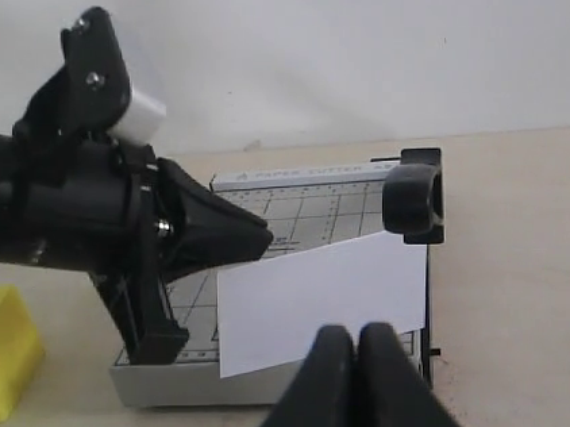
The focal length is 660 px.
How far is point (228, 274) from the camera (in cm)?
44.9
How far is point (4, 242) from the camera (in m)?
0.281
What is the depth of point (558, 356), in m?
0.399
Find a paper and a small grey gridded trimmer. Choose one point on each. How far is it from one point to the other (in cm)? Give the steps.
Paper: at (353, 283), depth ≈ 42.3 cm
Small grey gridded trimmer: at (314, 207), depth ≈ 51.8 cm
Difference in the image plane ≈ 5.6 cm
Depth difference = 51.8 - 42.3 = 9.5 cm
Straight-line distance = sqrt(difference in the image plane^2 + depth difference^2) = sqrt(5.6^2 + 9.5^2) = 11.0 cm
